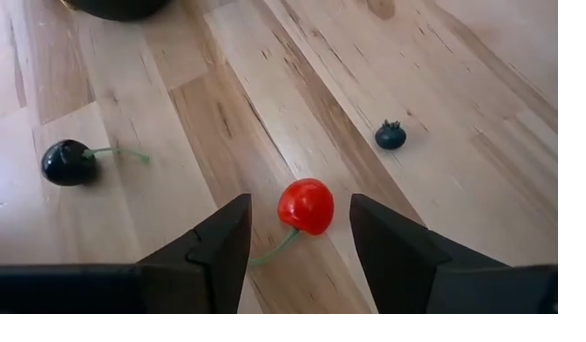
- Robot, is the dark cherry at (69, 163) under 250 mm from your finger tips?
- Yes
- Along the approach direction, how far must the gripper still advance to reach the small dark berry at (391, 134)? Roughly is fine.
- 44 mm
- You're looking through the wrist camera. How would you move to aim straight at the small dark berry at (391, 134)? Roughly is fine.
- Right by 47 mm, up by 18 mm
